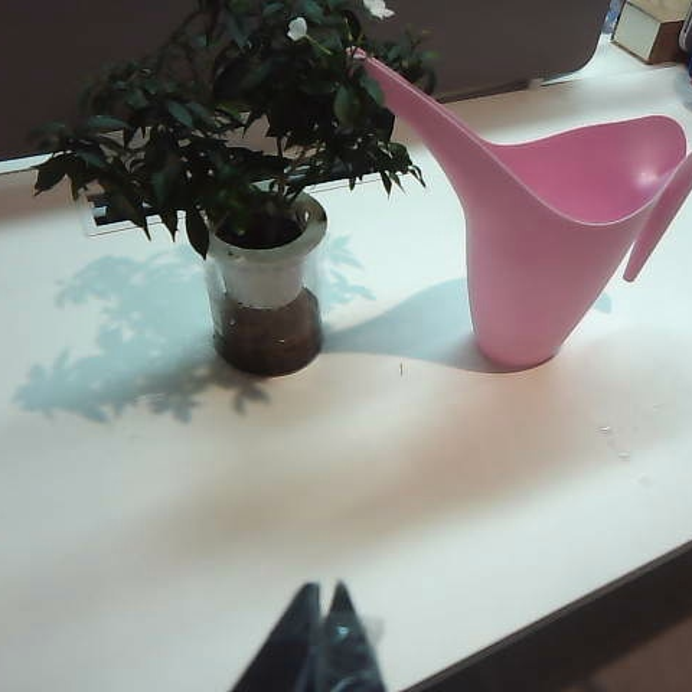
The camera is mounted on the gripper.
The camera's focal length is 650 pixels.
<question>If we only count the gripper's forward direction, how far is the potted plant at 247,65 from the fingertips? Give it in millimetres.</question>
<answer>395 mm.</answer>
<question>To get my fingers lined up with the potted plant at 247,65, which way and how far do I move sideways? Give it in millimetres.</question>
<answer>Left: 86 mm.</answer>
